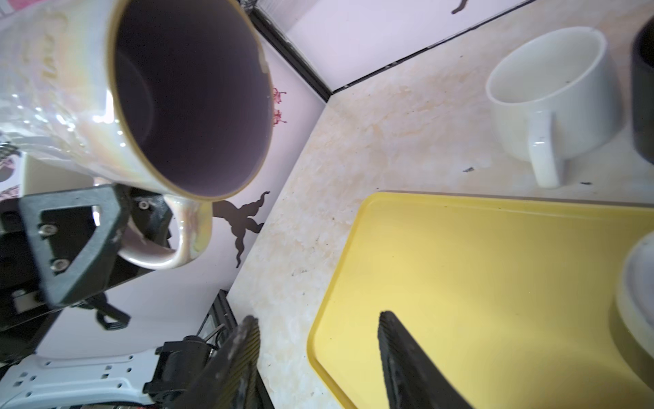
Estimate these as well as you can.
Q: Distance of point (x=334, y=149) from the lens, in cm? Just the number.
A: 60.8
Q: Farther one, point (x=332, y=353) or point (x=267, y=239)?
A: point (x=267, y=239)
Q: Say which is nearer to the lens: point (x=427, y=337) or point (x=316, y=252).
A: point (x=427, y=337)
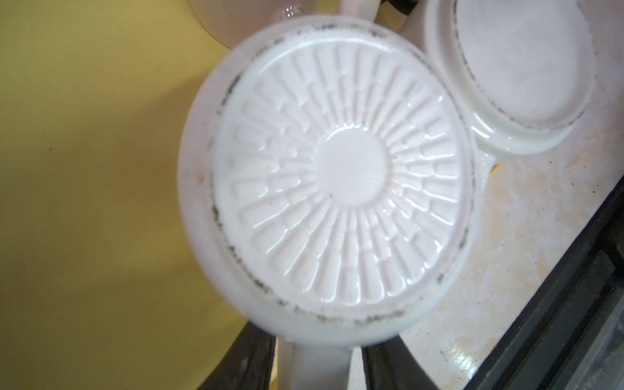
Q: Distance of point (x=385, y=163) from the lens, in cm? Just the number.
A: 6.1
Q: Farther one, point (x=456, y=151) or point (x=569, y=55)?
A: point (x=569, y=55)
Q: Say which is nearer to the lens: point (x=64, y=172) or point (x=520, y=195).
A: point (x=64, y=172)
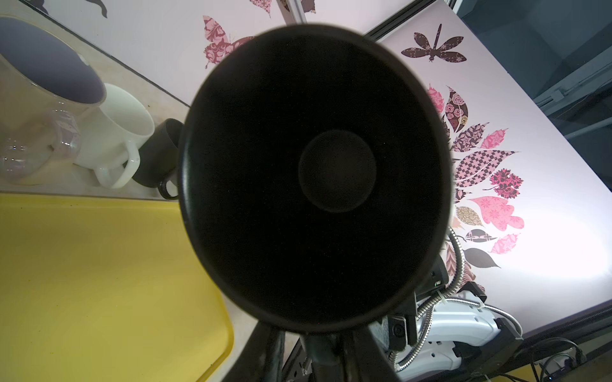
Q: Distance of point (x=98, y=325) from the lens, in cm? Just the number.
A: 23.6
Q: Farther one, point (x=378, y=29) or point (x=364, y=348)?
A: point (x=378, y=29)
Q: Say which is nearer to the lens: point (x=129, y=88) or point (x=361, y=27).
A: point (x=129, y=88)
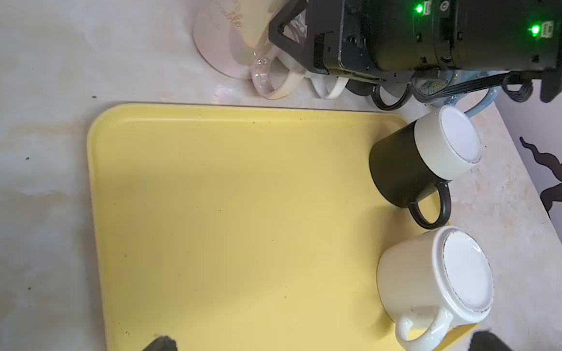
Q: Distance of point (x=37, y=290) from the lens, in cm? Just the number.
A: 22.1
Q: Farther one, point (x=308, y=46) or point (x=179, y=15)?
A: point (x=179, y=15)
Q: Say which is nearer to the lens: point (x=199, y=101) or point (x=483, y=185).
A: point (x=199, y=101)
